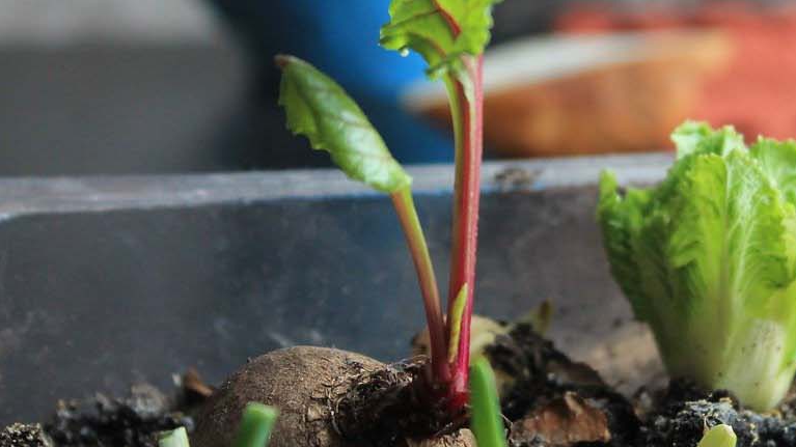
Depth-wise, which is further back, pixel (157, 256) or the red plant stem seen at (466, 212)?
The farther one is pixel (157, 256).
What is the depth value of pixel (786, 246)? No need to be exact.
Pixel (786, 246) sits about 0.43 meters away.
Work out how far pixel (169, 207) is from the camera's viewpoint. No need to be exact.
Somewhere near 0.47 meters.
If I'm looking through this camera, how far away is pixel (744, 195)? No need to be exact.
About 0.43 meters.
